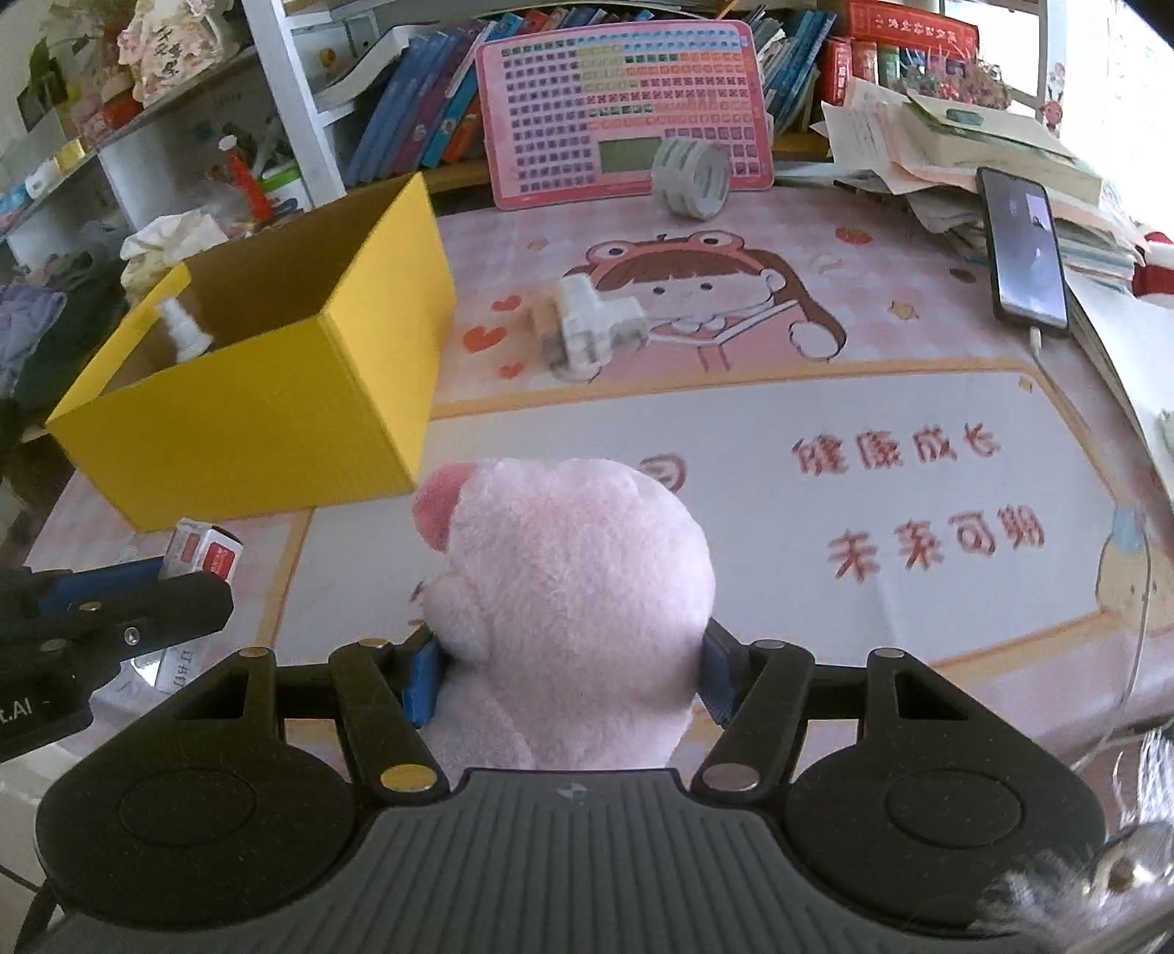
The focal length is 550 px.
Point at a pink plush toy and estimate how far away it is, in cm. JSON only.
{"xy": [573, 609], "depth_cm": 10.6}
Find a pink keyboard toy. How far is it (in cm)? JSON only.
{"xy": [624, 110], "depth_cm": 49.5}
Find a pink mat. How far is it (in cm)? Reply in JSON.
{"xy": [734, 455], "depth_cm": 28.1}
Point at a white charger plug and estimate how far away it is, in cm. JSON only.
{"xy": [596, 326], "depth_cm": 32.3}
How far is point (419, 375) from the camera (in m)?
0.325
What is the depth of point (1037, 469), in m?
0.236
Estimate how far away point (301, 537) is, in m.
0.291
